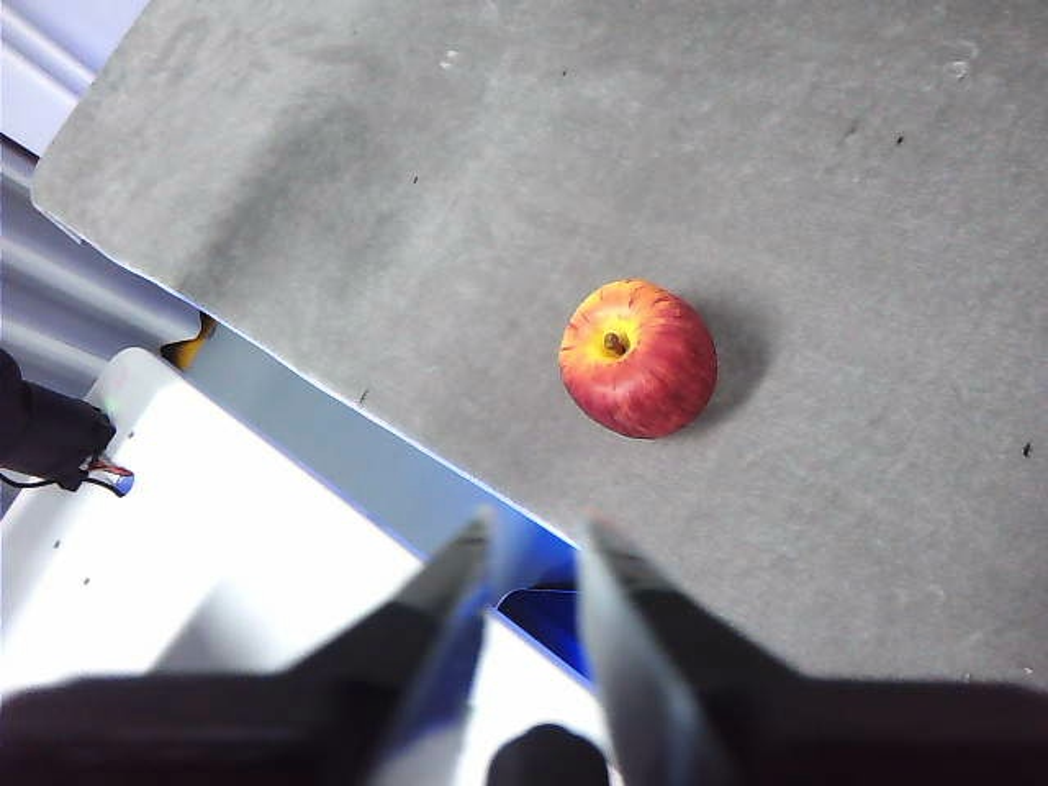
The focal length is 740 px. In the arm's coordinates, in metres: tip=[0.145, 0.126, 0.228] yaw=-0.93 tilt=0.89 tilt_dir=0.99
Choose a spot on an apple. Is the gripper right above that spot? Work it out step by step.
Apple: pixel (639, 356)
Where the gripper would land: (730, 658)
Error right in the picture: about -0.017 m
Error up in the picture: about 0.118 m
Picture right, in the arm's axes = (cos(yaw), sin(yaw)) = (cos(-0.93), sin(-0.93)) = (0.598, -0.802)
Picture up, in the arm's axes = (-sin(yaw), cos(yaw)) = (0.802, 0.598)
Move = error right * picture right + error up * picture up = -0.017 * (0.598, -0.802) + 0.118 * (0.802, 0.598) = (0.084, 0.084) m
Target = tip + move = (0.145, 0.126) + (0.084, 0.084) = (0.229, 0.210) m
Length of the move = sqrt(0.084^2 + 0.084^2) = 0.119 m
Lined up (within 0.02 m)? 0.119 >= 0.02, so no
